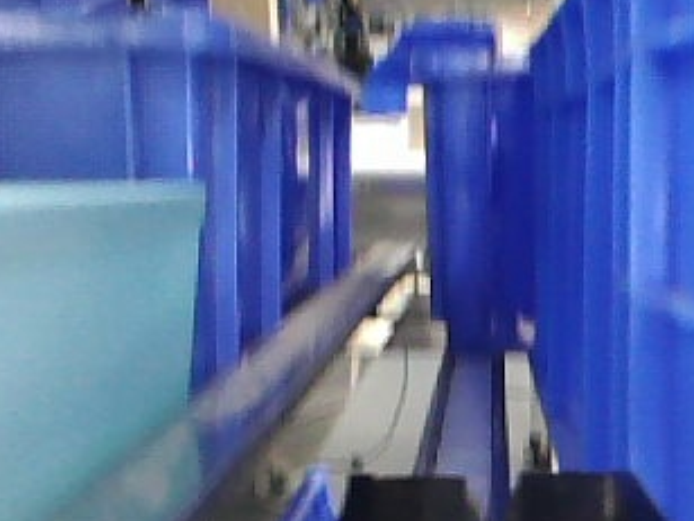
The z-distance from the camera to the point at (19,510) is 31.2 cm.
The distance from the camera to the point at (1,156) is 49.7 cm.
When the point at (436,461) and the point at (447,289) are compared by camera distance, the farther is the point at (447,289).
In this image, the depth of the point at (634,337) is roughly 24.1 cm.
